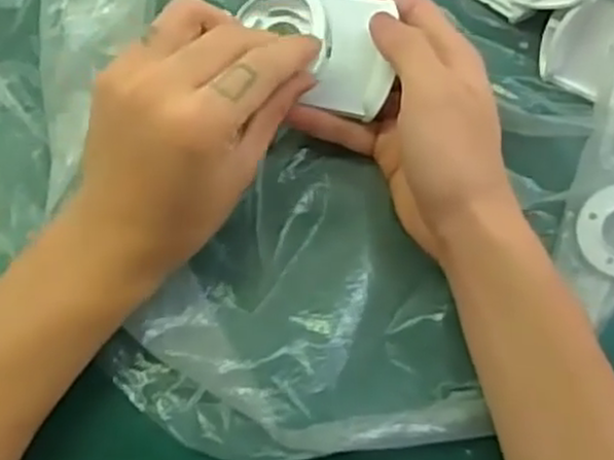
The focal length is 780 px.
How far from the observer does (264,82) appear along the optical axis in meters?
0.317

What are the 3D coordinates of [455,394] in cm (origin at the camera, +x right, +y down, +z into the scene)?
(6.9, 7.6, 36.4)

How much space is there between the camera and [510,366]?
12.66 inches

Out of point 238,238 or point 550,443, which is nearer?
point 550,443

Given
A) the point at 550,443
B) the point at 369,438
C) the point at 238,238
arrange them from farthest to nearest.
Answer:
the point at 238,238, the point at 369,438, the point at 550,443

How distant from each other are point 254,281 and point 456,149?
0.391 ft

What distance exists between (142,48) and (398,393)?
0.629 feet

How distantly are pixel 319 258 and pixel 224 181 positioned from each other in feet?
0.235

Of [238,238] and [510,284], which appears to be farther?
[238,238]

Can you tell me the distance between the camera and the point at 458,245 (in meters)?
0.330

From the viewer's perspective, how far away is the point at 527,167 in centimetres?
40.0

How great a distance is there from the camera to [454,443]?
35.3cm

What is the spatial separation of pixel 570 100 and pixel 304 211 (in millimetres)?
155

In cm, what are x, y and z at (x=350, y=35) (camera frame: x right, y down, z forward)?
(2.1, -9.4, 37.0)

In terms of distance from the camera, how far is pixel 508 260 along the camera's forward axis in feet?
1.045

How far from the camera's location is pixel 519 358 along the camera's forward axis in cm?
31.8

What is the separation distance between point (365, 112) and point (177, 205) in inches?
4.32

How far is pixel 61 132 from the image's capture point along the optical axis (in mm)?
381

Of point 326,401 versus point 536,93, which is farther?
point 536,93

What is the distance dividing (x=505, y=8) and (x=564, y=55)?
4.2cm

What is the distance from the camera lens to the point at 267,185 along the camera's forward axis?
39.4 centimetres

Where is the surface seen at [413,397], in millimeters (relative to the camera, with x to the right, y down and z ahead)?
(50, 78, 364)

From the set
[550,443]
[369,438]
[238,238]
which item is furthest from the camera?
[238,238]
